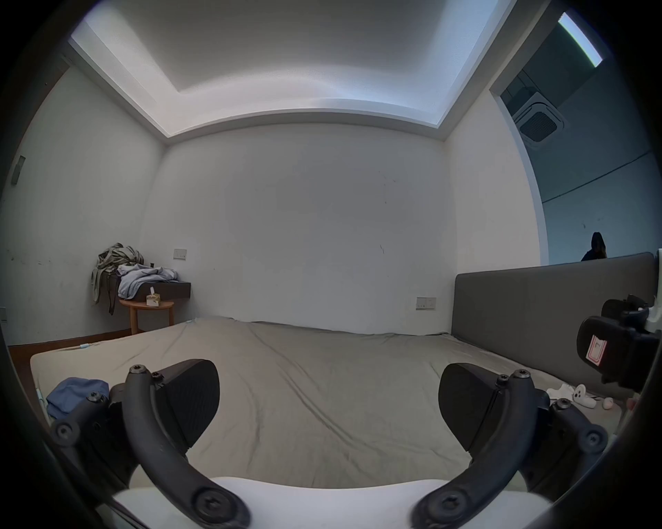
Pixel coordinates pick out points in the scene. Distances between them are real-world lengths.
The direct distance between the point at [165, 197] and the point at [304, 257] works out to 5.7 ft.
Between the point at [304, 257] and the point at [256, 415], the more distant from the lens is the point at [304, 257].
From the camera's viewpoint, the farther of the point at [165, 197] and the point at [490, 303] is the point at [165, 197].
